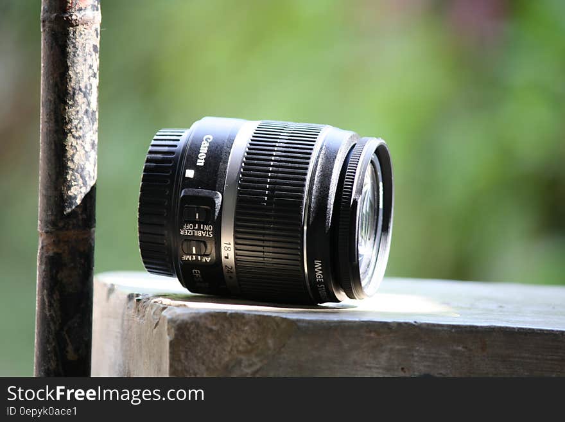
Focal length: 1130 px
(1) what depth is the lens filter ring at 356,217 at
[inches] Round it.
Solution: 16 inches
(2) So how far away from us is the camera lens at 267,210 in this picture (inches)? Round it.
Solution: 17 inches
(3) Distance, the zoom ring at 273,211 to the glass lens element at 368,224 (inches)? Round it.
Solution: 2 inches
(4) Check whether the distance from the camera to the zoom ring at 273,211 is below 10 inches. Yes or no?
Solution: no
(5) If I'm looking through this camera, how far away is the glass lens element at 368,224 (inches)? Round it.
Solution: 18 inches
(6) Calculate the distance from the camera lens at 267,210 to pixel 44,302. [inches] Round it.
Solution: 4 inches
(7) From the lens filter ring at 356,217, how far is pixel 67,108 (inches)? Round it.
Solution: 5 inches
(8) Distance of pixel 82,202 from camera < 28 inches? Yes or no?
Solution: yes
